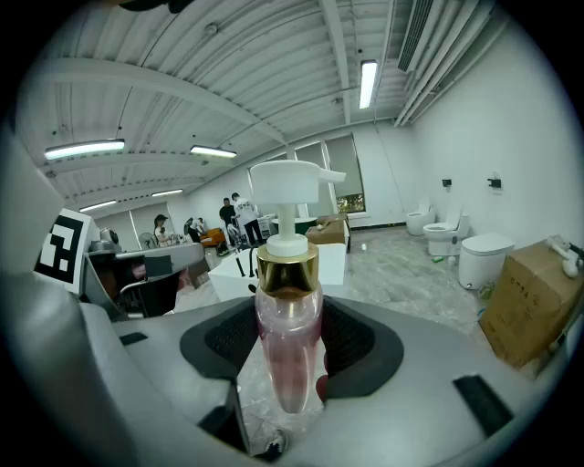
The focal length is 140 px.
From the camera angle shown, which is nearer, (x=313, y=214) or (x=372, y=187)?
(x=372, y=187)

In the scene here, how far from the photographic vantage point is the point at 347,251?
2327 millimetres

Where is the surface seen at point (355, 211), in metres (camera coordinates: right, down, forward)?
(1.655, -0.522, 3.420)

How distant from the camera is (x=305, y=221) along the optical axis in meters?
3.296

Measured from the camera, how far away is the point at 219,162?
3384 mm

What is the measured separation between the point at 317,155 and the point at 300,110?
130.9 cm

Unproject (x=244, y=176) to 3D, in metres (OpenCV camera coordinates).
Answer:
(-1.591, -1.799, 4.240)

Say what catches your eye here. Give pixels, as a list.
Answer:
- bottle (286,347)

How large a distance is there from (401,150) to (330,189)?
78.01 inches

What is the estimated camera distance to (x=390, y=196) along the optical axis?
9.421ft

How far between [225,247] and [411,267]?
417.5 cm

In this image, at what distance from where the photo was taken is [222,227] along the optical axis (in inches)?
208.11

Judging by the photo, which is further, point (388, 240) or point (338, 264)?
point (388, 240)

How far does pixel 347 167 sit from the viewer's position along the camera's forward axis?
10.339 ft

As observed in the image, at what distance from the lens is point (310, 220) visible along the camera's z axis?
10.845ft

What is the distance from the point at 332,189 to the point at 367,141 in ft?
4.793

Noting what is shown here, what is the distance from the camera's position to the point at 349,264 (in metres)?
1.963

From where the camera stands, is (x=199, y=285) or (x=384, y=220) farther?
(x=384, y=220)
